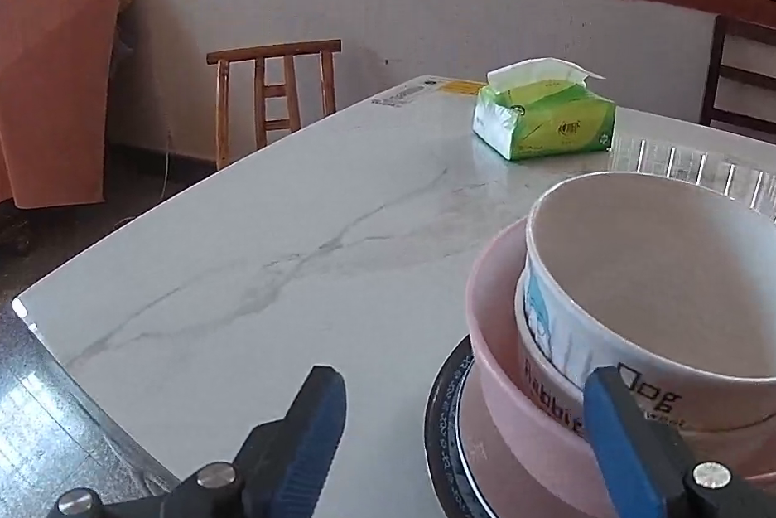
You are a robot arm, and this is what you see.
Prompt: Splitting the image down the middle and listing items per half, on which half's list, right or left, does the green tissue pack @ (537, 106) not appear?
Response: Left.

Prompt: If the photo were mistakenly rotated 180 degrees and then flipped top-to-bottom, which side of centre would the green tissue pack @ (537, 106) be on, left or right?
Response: Left.

